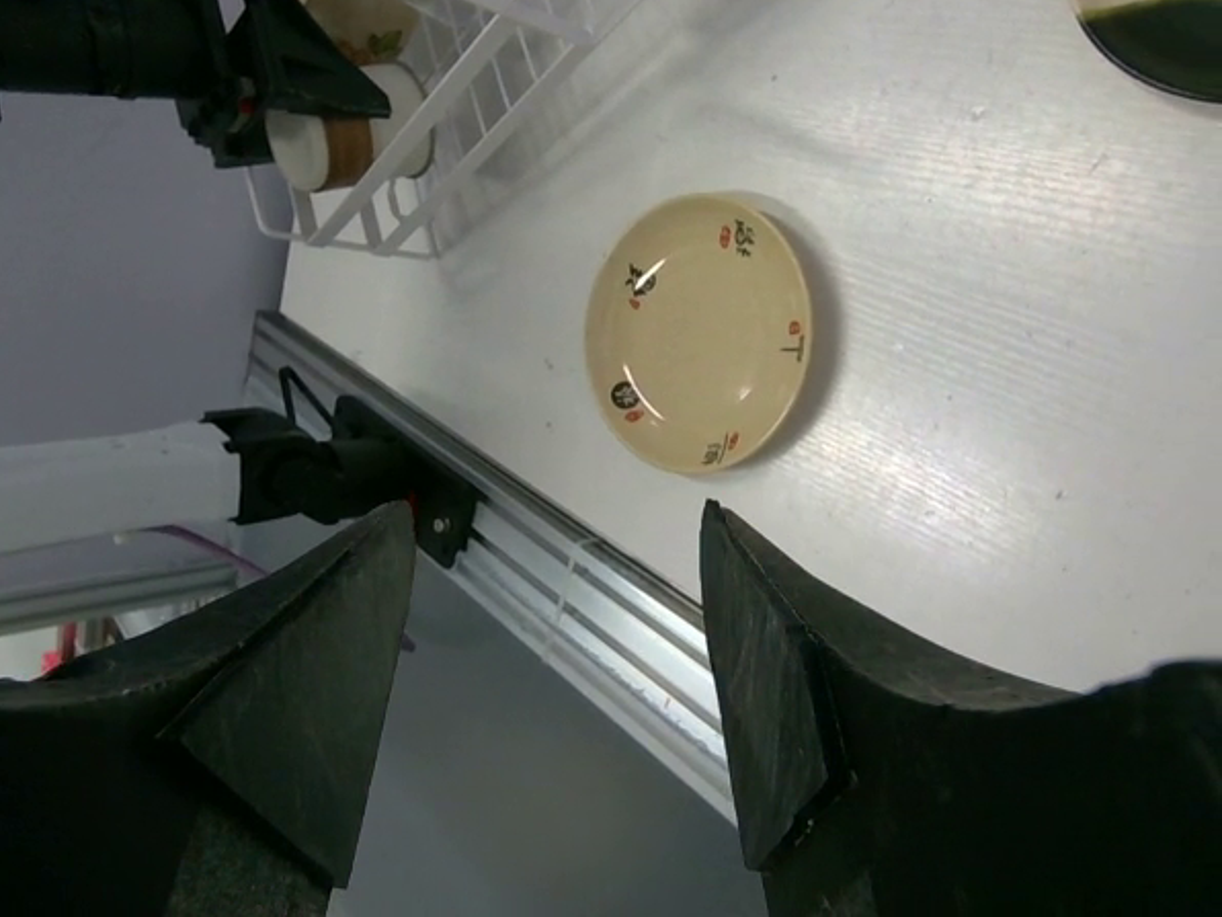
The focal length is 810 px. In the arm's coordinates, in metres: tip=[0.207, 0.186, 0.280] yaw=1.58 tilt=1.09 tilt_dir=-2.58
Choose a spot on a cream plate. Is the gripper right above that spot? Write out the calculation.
Cream plate: at (700, 306)
Where the gripper would land: (1026, 454)
Gap right in the picture ≈ -0.165 m
Gap up in the picture ≈ 0.075 m
Picture right, in the arm's axes = (cos(yaw), sin(yaw)) = (cos(1.58), sin(1.58)) = (-0.009, 1.000)
Picture up, in the arm's axes = (-sin(yaw), cos(yaw)) = (-1.000, -0.009)
Move = gap right × picture right + gap up × picture up = -0.165 × (-0.009, 1.000) + 0.075 × (-1.000, -0.009) = (-0.074, -0.166) m
Goal = tip + move = (0.207, 0.186) + (-0.074, -0.166) = (0.133, 0.020) m
Distance to move = √((-0.074)² + (-0.166)²) = 0.182 m
Lined up (within 0.02 m)? 0.182 ≥ 0.02, so no
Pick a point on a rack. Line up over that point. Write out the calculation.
Rack: at (517, 3)
Where the gripper would land: (1026, 454)
Gap right in the picture ≈ -0.193 m
Gap up in the picture ≈ 0.215 m
Picture right, in the arm's axes = (cos(yaw), sin(yaw)) = (cos(1.58), sin(1.58)) = (-0.009, 1.000)
Picture up, in the arm's axes = (-sin(yaw), cos(yaw)) = (-1.000, -0.009)
Move = gap right × picture right + gap up × picture up = -0.193 × (-0.009, 1.000) + 0.215 × (-1.000, -0.009) = (-0.213, -0.195) m
Goal = tip + move = (0.207, 0.186) + (-0.213, -0.195) = (-0.006, -0.009) m
Distance to move = √((-0.213)² + (-0.195)²) = 0.289 m
Lined up before moving (within 0.02 m)? 0.289 ≥ 0.02, so no
